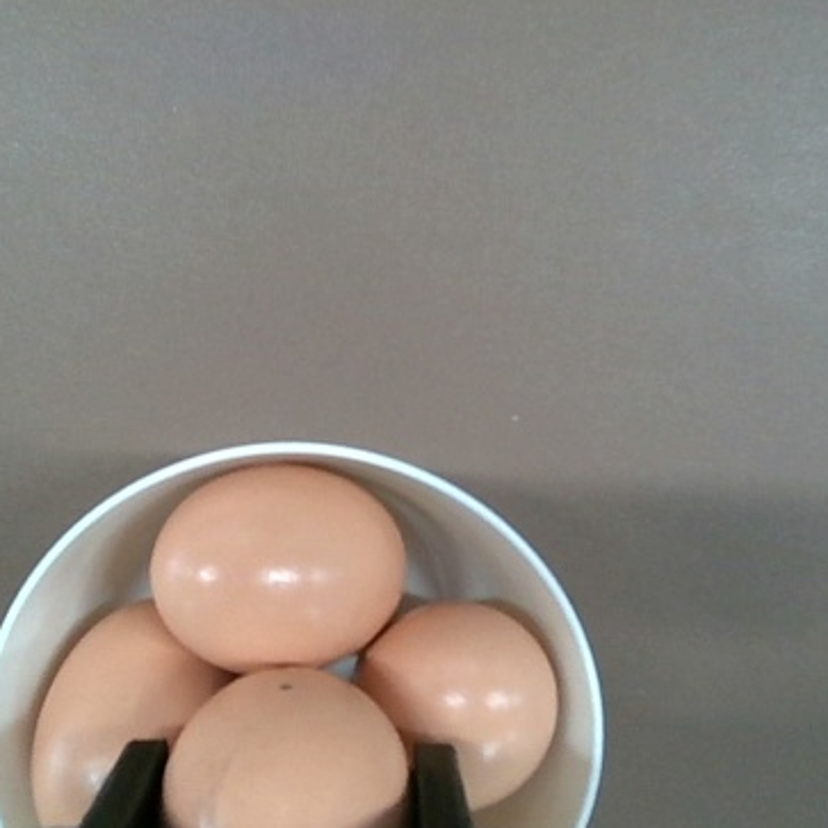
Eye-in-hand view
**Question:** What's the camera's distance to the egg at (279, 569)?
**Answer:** 0.161 m

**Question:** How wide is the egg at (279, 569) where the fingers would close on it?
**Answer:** 0.050 m

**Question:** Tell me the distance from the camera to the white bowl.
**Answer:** 0.188 m

